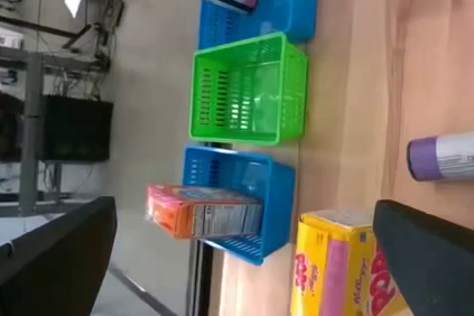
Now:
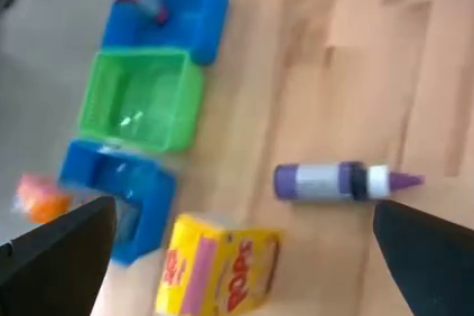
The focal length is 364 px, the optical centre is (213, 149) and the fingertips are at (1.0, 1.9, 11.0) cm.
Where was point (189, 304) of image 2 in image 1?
[328, 312]
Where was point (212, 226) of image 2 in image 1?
[340, 227]
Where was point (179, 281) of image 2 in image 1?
[312, 287]
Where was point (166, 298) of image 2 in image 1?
[301, 305]
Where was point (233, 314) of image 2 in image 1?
out of view
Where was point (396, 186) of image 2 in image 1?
out of view
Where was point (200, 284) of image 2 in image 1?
[336, 290]
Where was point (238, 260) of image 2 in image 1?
[376, 259]
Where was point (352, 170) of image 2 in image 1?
out of view
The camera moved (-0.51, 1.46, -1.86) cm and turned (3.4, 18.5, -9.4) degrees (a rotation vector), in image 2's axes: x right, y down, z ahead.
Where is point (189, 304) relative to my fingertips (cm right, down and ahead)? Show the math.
In image 1: (328, 312)
Lens distortion: small
Without the rotation = (328, 312) rotated by (-3.4, -18.5, 9.4) degrees = (180, 339)
Parallax in y = 339 - 304 = 35 px
Pixels from centre = 339 - 149 = 190 px
Depth = (focal length · move down - pixels from centre · move ahead) / parallax = (364 · 1.46 - 190 · (-1.86)) / 35 = (531.44 - (-353.4)) / 35 = 884.84 / 35 = 25.3 cm
Right of the camera = (x - centre x) · depth / focal length = (189 - 213) · 25.3 / 364 = -1.7 cm
Down from the camera = (y - centre y) · depth / focal length = (304 - 149) · 25.3 / 364 = 10.8 cm
From the fingertips = (right, down, depth) - fingertips = (-1.7, 10.8, 25.3) - (1.0, 1.9, 11.0) = (-2.7, 8.9, 14.3) cm
Would the fingertips close on that exact spot? no
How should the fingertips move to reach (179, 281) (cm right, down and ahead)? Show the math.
In image 1: (312, 287)
Lens distortion: small
Without the rotation = (312, 287) rotated by (-3.4, -18.5, 9.4) degrees = (168, 313)
Parallax in y = 313 - 281 = 32 px
Pixels from centre = 313 - 149 = 164 px
Depth = (focal length · move down - pixels from centre · move ahead) / parallax = (364 · 1.46 - 164 · (-1.86)) / 32 = (531.44 - (-305.04)) / 32 = 836.48 / 32 = 26.1 cm
Right of the camera = (x - centre x) · depth / focal length = (179 - 213) · 26.1 / 364 = -2.4 cm
Down from the camera = (y - centre y) · depth / focal length = (281 - 149) · 26.1 / 364 = 9.5 cm
From the fingertips = (right, down, depth) - fingertips = (-2.4, 9.5, 26.1) - (1.0, 1.9, 11.0) = (-3.4, 7.6, 15.1) cm
Would the fingertips close on that exact spot? no
